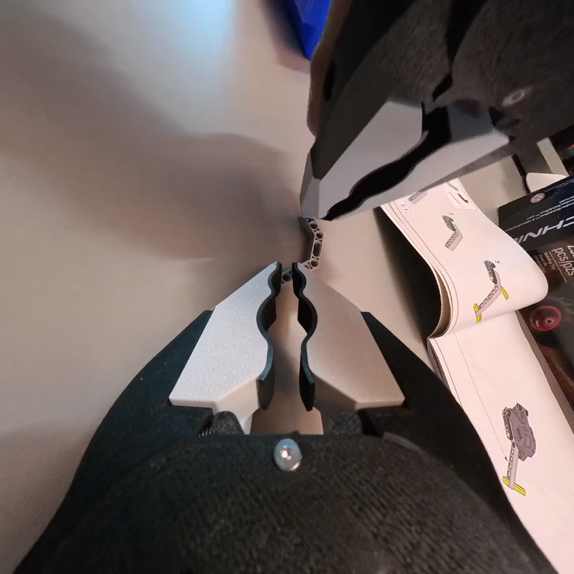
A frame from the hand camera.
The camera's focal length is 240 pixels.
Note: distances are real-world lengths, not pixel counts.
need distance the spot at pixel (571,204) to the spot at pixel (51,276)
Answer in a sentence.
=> The estimated distance from the spot at pixel (51,276) to the spot at pixel (571,204) is 39.4 cm.
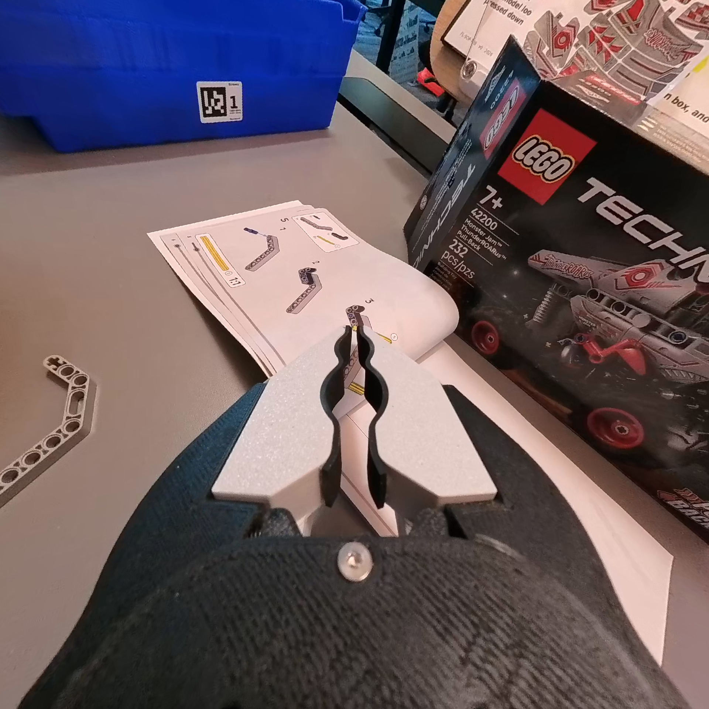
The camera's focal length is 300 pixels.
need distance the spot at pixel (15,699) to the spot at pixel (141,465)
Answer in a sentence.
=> The estimated distance from the spot at pixel (141,465) to the spot at pixel (15,699) is 7.3 cm.
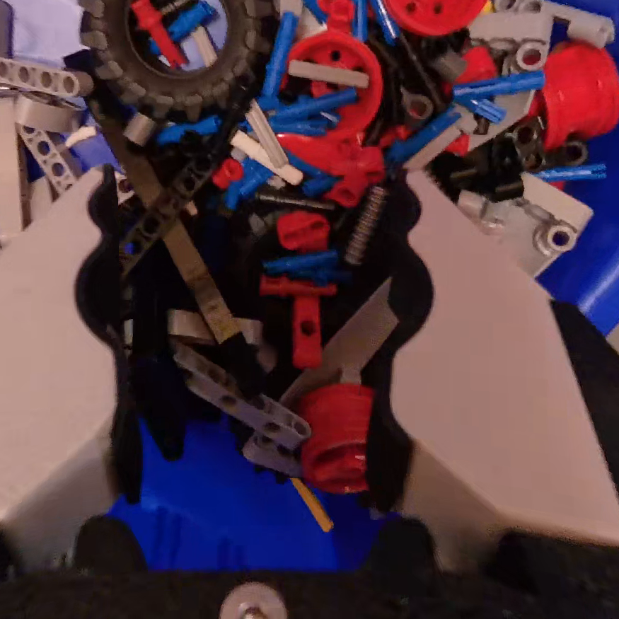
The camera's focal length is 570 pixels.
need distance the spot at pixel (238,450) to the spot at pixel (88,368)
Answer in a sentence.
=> The estimated distance from the spot at pixel (88,368) to the spot at pixel (238,450) is 14.6 cm.
